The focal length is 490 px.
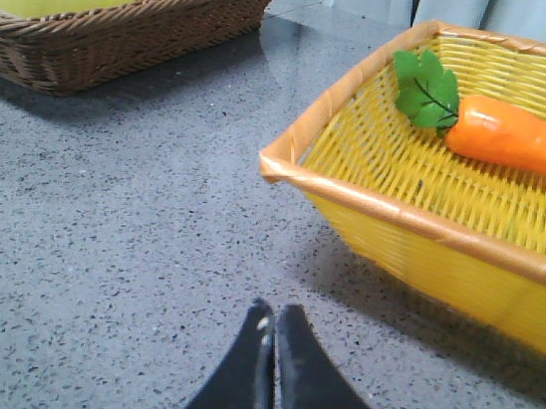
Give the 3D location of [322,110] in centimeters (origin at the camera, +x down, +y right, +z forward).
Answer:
(-4.7, 2.5, 24.7)

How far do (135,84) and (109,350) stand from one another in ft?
0.839

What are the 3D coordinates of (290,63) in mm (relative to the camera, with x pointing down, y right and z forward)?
(-138, 17, 478)

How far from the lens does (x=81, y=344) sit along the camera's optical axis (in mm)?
194

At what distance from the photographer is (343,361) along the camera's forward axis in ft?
0.666

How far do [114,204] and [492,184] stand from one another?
237 mm

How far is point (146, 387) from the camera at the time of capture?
0.183 meters

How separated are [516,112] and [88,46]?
0.936 ft

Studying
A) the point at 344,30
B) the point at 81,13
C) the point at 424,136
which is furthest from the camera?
the point at 344,30

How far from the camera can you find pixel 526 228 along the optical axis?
28.4 cm

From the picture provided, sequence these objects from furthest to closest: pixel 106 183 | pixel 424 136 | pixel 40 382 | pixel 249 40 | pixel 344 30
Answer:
pixel 344 30 → pixel 249 40 → pixel 424 136 → pixel 106 183 → pixel 40 382

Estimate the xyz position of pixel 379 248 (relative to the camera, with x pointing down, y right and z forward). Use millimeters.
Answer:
(19, 46, 211)

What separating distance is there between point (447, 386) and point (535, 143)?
0.597 feet

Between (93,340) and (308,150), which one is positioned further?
(308,150)

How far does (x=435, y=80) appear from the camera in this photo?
1.102ft

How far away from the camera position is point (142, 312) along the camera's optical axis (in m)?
0.210

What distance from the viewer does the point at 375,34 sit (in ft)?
1.927

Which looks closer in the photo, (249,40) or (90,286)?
(90,286)

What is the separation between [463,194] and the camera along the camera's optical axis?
0.999 feet

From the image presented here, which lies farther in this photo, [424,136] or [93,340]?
[424,136]

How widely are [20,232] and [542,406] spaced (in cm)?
24.6

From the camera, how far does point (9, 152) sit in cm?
29.5

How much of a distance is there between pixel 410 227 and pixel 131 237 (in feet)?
0.461
